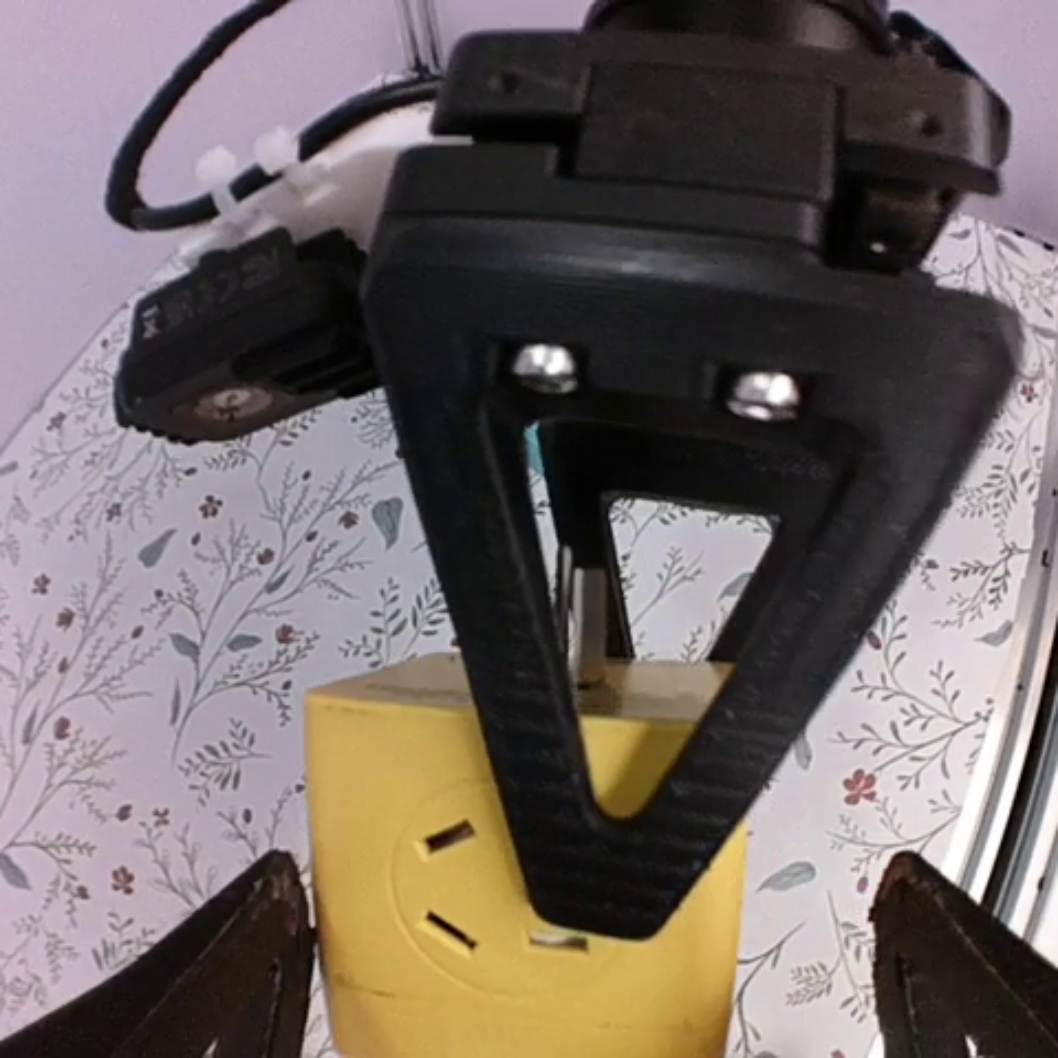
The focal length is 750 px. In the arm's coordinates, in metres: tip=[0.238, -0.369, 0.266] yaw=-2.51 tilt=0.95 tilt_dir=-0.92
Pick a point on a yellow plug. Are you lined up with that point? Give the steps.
Yellow plug: at (441, 964)
Where the gripper would land if lowered vertically: (590, 906)
Error right in the image ≈ -0.020 m
Error up in the image ≈ -0.009 m
Image right, in the arm's axes = (cos(yaw), sin(yaw)) = (cos(-2.51), sin(-2.51)) = (-0.807, -0.590)
Image up, in the arm's axes = (-sin(yaw), cos(yaw)) = (0.590, -0.807)
Move = error right * image right + error up * image up = -0.020 * (-0.807, -0.590) + (-0.009) * (0.590, -0.807) = (0.011, 0.019) m
Goal = tip + move = (0.238, -0.369) + (0.011, 0.019) = (0.249, -0.350) m
Length of the move = sqrt(0.011^2 + 0.019^2) = 0.022 m
Lined up (within 0.02 m)? 0.022 >= 0.02, so no
